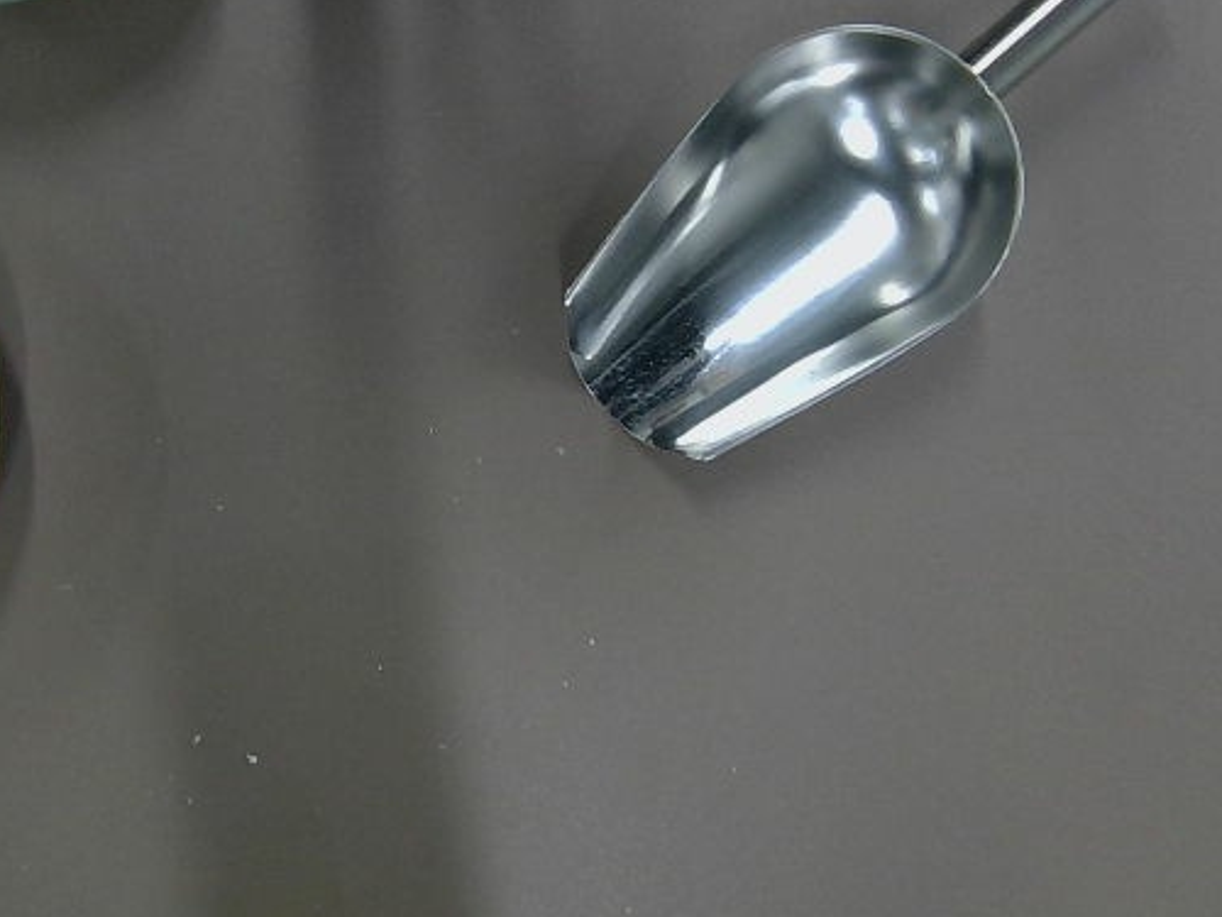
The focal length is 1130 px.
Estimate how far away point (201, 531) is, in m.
0.377
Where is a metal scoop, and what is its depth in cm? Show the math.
Position in the image: (832, 216)
Edge pixels: (819, 32), (1016, 229)
Span in the image = √((1016 - 819)² + (229 - 32)²) = 279 px
Actual span ≈ 8.4 cm
Depth = focal length × actual span / span in the image = 1130 × 8.4 / 279 = 34.0 cm
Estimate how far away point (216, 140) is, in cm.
38.5
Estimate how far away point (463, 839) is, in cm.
36.9
